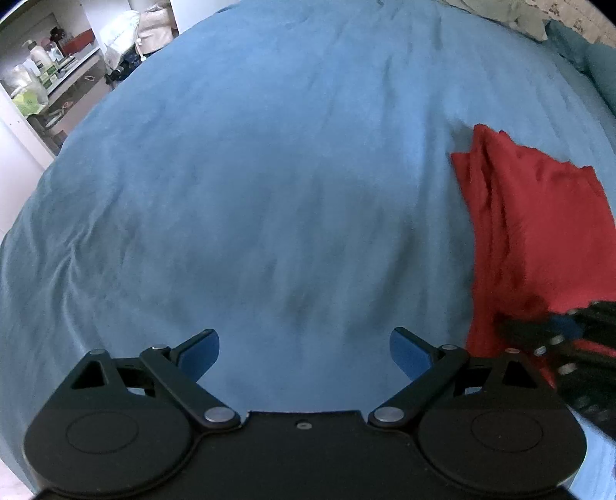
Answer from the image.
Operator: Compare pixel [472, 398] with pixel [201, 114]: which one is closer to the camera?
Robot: Pixel [472, 398] is closest.
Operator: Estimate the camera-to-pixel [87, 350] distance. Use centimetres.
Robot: I'd say 17.9 centimetres.
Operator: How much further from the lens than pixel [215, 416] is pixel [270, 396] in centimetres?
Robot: Pixel [270, 396] sits 11.2 centimetres further back.
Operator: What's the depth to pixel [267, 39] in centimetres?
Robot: 35.8 centimetres or so.
